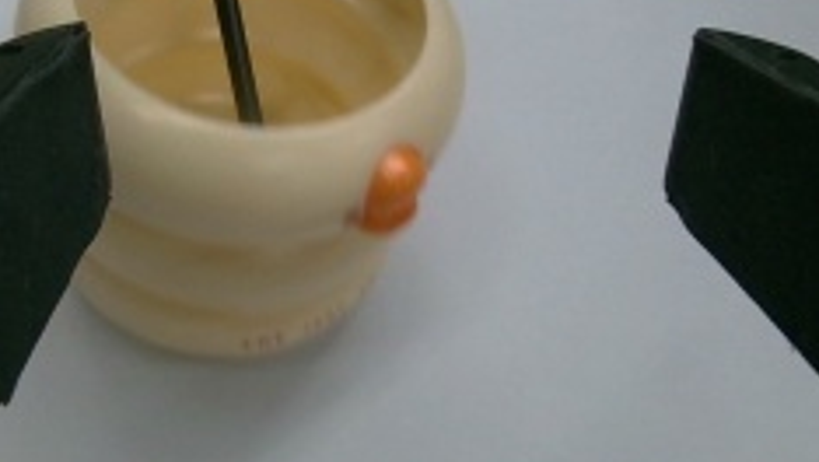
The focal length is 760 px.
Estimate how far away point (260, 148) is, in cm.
14.6
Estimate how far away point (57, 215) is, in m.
0.090
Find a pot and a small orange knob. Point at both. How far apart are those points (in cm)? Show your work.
Pot: pixel (253, 180), depth ≈ 14.7 cm
Small orange knob: pixel (393, 187), depth ≈ 15.5 cm
Difference across the image ≈ 2.8 cm
Depth difference = 15.5 − 14.7 = 0.8 cm
Total distance = √(difference across the image² + depth difference²) = √(2.8² + 0.8²) = 2.9 cm
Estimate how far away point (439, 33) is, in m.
0.171
